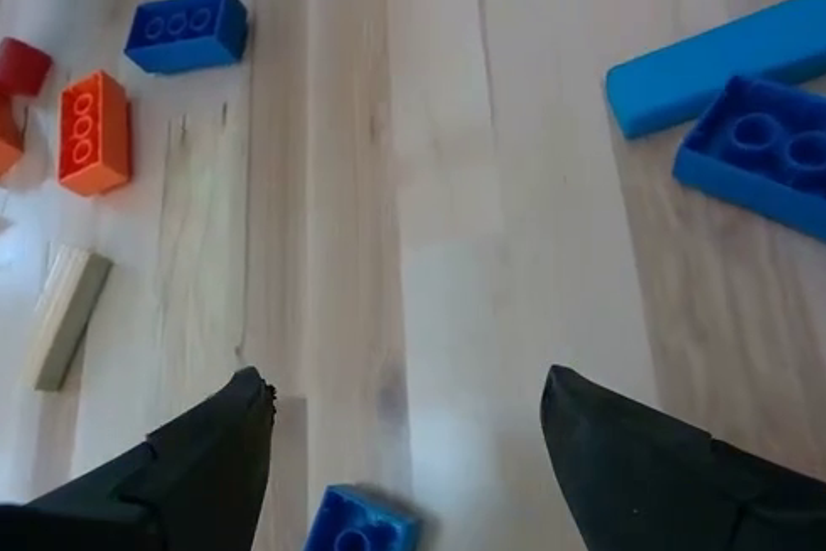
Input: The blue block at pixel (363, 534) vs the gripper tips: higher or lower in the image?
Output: lower
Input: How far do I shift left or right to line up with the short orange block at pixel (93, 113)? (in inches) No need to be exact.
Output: left by 6 inches
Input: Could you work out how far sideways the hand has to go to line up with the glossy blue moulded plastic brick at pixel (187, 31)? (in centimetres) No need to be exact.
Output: left by 10 centimetres
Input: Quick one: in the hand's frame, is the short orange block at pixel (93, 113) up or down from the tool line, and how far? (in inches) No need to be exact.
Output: up by 2 inches
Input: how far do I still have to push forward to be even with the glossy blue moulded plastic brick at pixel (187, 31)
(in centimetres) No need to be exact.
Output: approximately 23 centimetres
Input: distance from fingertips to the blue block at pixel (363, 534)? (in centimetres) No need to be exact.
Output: approximately 9 centimetres
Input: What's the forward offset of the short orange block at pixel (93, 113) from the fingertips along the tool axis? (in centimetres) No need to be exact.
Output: approximately 23 centimetres
